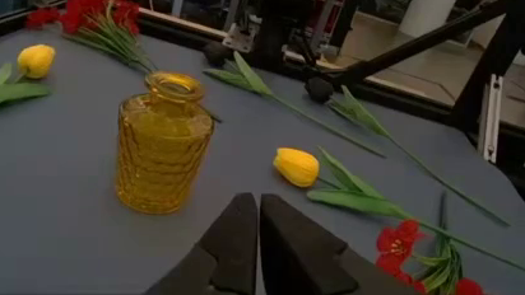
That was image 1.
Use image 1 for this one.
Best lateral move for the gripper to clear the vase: right.
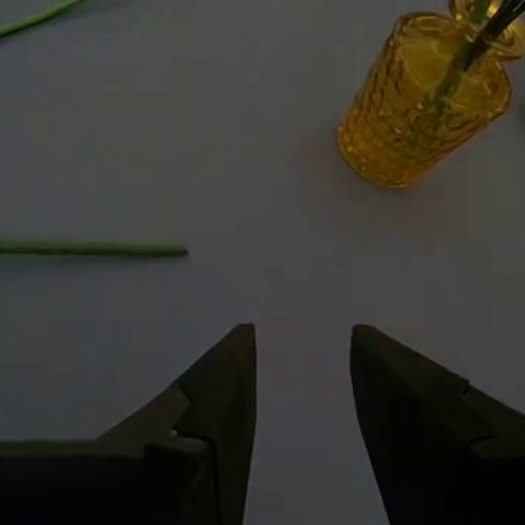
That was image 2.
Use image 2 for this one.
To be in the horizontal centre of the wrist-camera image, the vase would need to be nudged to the left.
